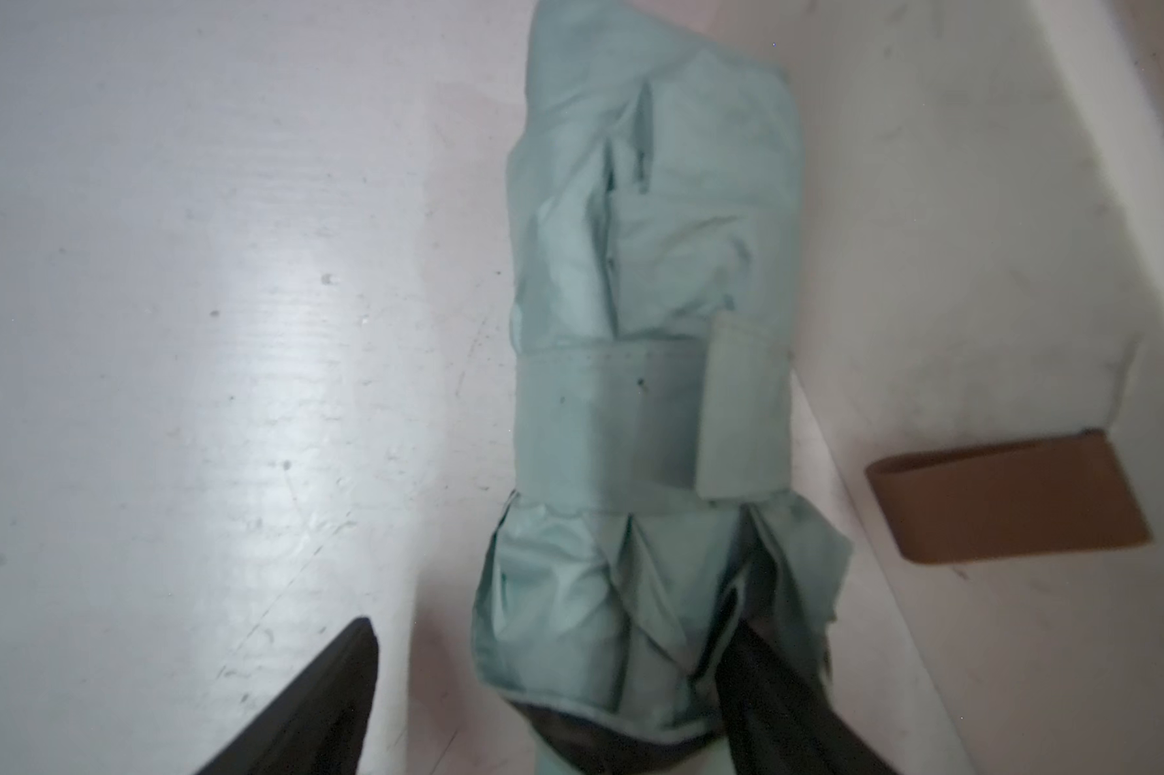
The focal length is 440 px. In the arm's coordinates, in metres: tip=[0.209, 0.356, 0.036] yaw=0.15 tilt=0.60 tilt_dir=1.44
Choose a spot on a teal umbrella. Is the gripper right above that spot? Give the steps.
Teal umbrella: pixel (668, 273)
Spot straight below the gripper: (552, 640)
Error right in the picture ≈ 0.018 m
Error up in the picture ≈ 0.070 m
Picture right, in the arm's axes = (cos(yaw), sin(yaw)) = (cos(0.15), sin(0.15)) = (0.989, 0.149)
Picture up, in the arm's axes = (-sin(yaw), cos(yaw)) = (-0.149, 0.989)
Move = error right * picture right + error up * picture up = 0.018 * (0.989, 0.149) + 0.070 * (-0.149, 0.989) = (0.007, 0.072) m
New position = tip + move = (0.209, 0.356) + (0.007, 0.072) = (0.216, 0.428) m
Distance to move = sqrt(0.007^2 + 0.072^2) = 0.072 m
Lined up (within 0.02 m)? 0.072 >= 0.02, so no
